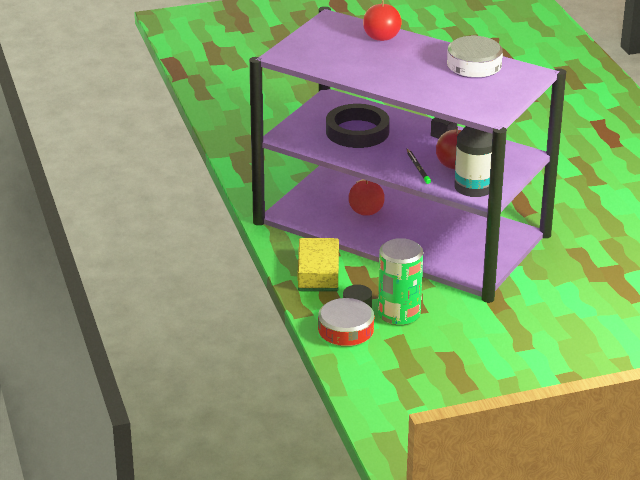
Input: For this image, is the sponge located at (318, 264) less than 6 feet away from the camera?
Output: no
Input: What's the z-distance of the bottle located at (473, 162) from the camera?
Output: About 8.5 feet.
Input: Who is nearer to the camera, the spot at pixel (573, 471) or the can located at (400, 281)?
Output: The spot at pixel (573, 471) is the nearer one.
